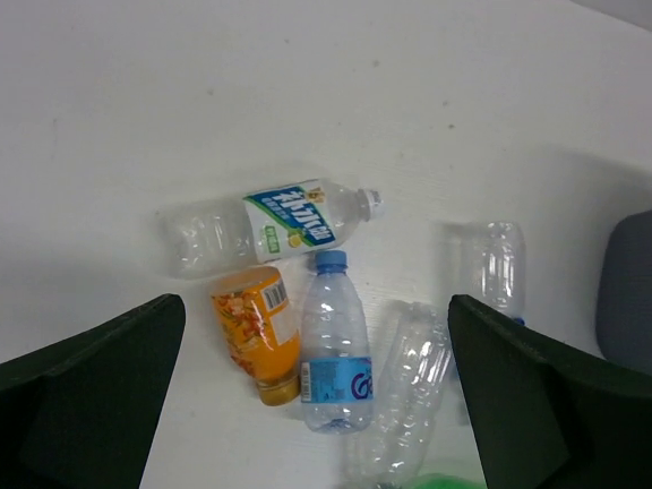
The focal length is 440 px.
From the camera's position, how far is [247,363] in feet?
1.221

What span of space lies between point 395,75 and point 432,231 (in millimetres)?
176

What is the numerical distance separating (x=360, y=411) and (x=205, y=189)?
0.817 feet

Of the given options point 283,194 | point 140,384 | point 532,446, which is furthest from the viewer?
point 283,194

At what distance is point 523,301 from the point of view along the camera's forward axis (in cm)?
46.4

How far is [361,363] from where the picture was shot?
38.2cm

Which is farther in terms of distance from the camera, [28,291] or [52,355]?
[28,291]

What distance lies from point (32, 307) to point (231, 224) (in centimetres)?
19.1

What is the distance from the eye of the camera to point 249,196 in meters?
0.379

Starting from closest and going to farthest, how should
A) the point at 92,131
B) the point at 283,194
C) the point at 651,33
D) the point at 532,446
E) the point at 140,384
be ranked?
the point at 532,446
the point at 140,384
the point at 283,194
the point at 92,131
the point at 651,33

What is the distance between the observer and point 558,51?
540 mm

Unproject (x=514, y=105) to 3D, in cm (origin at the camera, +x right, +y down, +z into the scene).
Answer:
(22.1, -16.2, 51.5)

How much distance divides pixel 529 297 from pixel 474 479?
204mm

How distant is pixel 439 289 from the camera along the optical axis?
468 mm

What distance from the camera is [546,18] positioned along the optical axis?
0.541 metres

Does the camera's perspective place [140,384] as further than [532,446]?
Yes

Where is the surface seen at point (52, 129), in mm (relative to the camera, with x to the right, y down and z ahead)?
(-249, -104, 404)

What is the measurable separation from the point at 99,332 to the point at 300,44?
0.426 m

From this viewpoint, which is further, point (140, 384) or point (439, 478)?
point (439, 478)

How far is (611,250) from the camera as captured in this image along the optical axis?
51.4cm

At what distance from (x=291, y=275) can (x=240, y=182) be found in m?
0.103

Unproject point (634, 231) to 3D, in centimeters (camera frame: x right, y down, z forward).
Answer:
(35.0, -1.5, 49.1)

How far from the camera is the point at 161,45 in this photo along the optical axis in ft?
1.424
